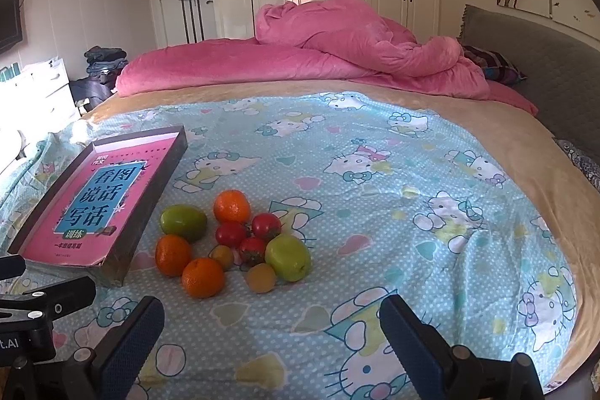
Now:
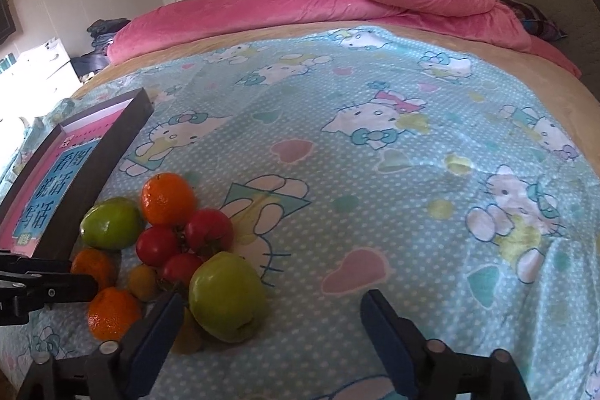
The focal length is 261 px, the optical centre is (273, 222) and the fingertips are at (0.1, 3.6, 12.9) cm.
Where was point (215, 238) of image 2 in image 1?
[274, 228]
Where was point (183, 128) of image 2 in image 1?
[223, 163]
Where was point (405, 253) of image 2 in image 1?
[379, 235]
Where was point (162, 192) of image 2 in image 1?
[234, 201]
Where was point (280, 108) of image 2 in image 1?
[294, 155]
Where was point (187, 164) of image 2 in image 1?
[235, 188]
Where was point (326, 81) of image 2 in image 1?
[322, 137]
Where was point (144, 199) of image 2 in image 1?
[219, 205]
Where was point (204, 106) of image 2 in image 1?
[234, 148]
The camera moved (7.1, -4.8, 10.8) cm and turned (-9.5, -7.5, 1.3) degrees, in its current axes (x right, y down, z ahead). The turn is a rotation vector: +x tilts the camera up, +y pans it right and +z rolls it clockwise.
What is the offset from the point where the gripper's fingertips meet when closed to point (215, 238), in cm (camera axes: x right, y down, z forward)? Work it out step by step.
In image 1: (274, 228)
Lens distortion: small
Without the rotation = (274, 228) rotated by (9.5, 7.5, -1.3) degrees = (308, 184)
Disparity in x = 308 - 215 = 93 px
Pixels from centre = 308 - 273 = 35 px
Depth = (focal length · move right - pixels from centre · move ahead) / disparity = (261 · 7.1 - 35 · 10.8) / 93 = (1853.1 - 378) / 93 = 1475.1 / 93 = 15.9 cm
Right of the camera = (x - centre x) · depth / focal length = (215 - 273) · 15.9 / 261 = -3.5 cm
Down from the camera = (y - centre y) · depth / focal length = (238 - 222) · 15.9 / 261 = 1.0 cm
From the fingertips = (right, down, depth) - fingertips = (-3.5, 1.0, 15.9) - (0.1, 3.6, 12.9) = (-3.6, -2.6, 3.0) cm
Between the fingers? no
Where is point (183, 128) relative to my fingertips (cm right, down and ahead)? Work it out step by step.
In image 1: (223, 163)
Lens distortion: too large to triangulate
Estimated depth ≈ 26.5 cm
Right of the camera ≈ -10.1 cm
Down from the camera ≈ -10.5 cm
From the fingertips = (right, down, depth) - fingertips = (-10.1, -10.5, 26.5) - (0.1, 3.6, 12.9) = (-10.2, -14.1, 13.6) cm
Between the fingers? no
